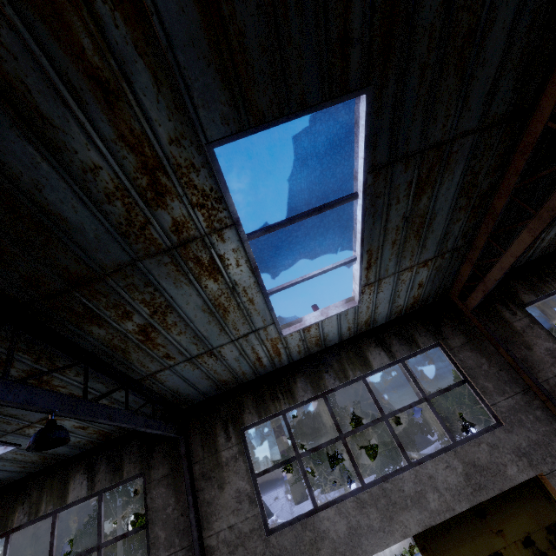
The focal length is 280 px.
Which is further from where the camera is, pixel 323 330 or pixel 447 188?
pixel 323 330

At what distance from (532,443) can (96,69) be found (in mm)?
9273

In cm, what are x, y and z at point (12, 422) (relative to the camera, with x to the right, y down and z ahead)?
(-508, 277, 532)

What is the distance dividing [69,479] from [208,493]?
11.8 ft

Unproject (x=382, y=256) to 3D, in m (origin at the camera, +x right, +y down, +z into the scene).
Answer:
(2.09, -0.42, 5.54)

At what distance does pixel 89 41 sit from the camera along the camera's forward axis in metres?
2.21

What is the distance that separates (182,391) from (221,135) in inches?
231

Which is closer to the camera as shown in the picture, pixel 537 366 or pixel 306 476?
pixel 306 476

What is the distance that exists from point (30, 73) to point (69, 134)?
467mm

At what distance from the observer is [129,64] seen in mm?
2389

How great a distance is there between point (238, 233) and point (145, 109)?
1.79 metres

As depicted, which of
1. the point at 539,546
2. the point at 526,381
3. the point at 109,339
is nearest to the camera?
the point at 109,339

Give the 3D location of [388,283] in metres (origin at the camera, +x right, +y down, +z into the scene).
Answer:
(2.53, 0.13, 6.35)

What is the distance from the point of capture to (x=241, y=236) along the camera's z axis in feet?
13.3

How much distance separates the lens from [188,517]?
6.03m

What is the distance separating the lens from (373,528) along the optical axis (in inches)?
215

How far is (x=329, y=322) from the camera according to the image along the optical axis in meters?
6.71

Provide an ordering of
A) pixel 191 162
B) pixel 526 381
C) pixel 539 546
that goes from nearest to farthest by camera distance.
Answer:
pixel 191 162
pixel 539 546
pixel 526 381

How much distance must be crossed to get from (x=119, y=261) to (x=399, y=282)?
5.67m

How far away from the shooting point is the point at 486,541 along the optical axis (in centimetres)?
528

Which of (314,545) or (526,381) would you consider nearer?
(314,545)

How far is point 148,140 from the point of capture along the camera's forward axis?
282 cm

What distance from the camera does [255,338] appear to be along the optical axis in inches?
240
